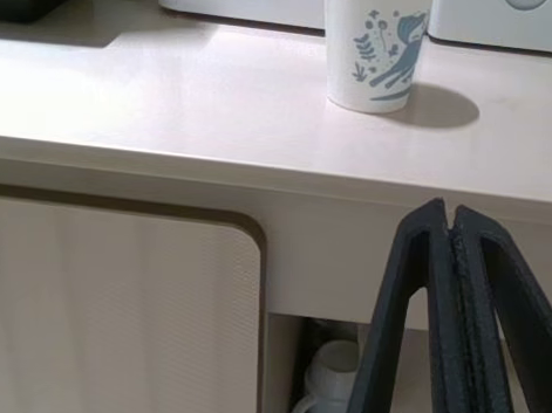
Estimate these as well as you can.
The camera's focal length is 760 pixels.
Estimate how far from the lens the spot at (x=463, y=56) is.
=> Depth: 58.7 centimeters.
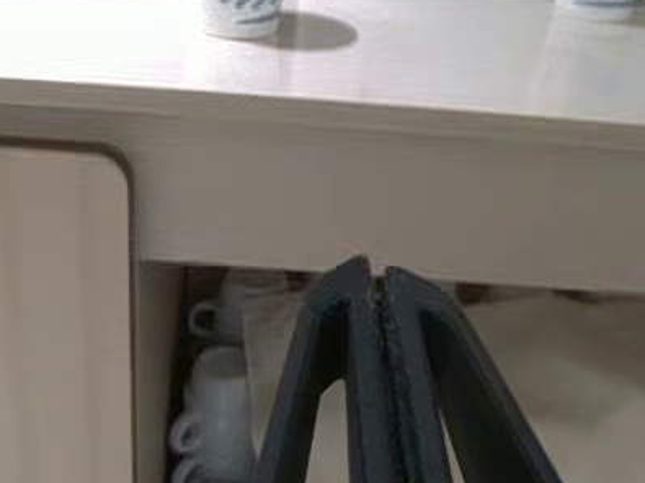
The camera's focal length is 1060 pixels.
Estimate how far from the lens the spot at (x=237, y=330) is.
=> Depth: 91.2 centimeters.
